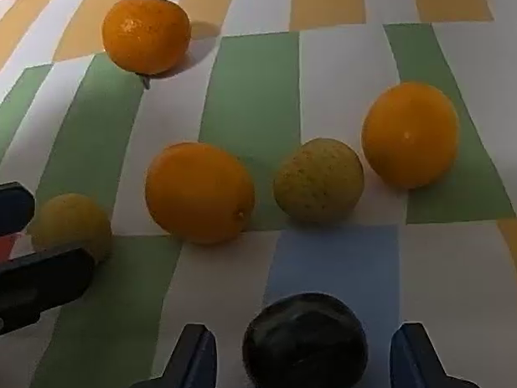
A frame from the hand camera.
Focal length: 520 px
If I put my fingers on the right side of the orange at x=199, y=191, from the camera's view, are they between the orange at x=199, y=191 and the dark fruit at x=306, y=349?
Yes.
If this photo were flipped horizontally, which side of the dark fruit at x=306, y=349 would the orange at x=199, y=191 appear on, left or right?
Right.
